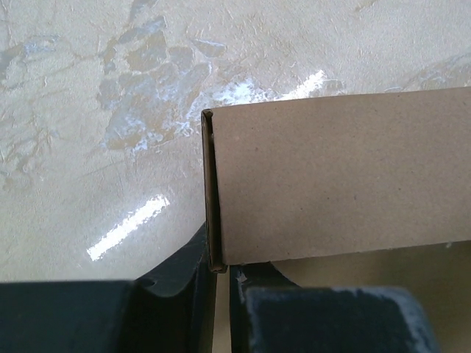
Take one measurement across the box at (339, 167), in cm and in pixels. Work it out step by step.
Real size ~ 4.8 cm
Edges: (333, 97), (347, 252)
Apparent size = sqrt((347 - 333)**2 + (252 - 97)**2) = 156 px
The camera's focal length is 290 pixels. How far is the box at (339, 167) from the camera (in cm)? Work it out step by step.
Depth = focal length * real size / apparent size = 290 * 4.8 / 156 = 8.9 cm
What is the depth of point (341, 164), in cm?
8.7
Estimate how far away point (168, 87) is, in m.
0.182
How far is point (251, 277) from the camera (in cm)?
7.7
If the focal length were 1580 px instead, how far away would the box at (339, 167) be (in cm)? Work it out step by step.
Depth = focal length * real size / apparent size = 1580 * 4.8 / 156 = 48.6 cm
